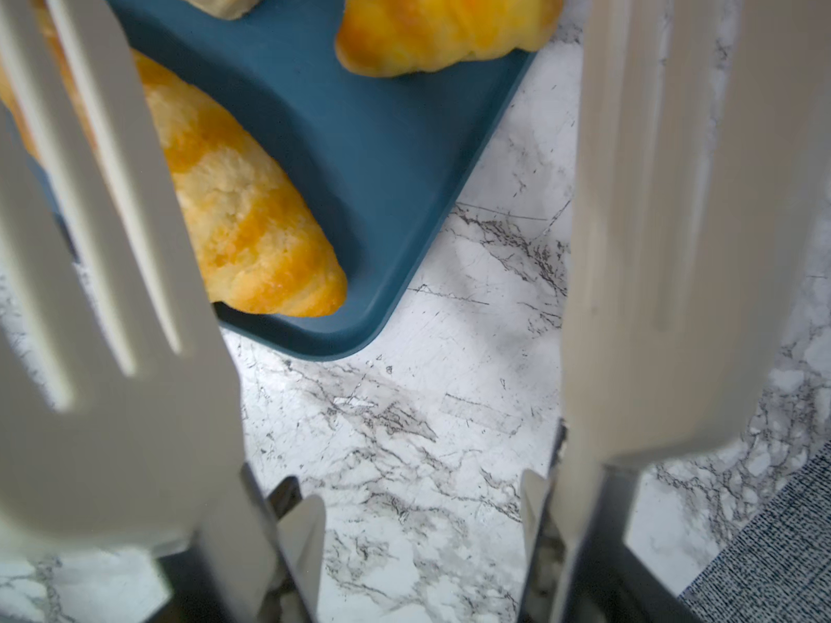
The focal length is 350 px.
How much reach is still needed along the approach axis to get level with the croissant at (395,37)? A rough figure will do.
approx. 9 cm

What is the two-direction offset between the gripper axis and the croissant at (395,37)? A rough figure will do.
left: 1 cm and up: 11 cm

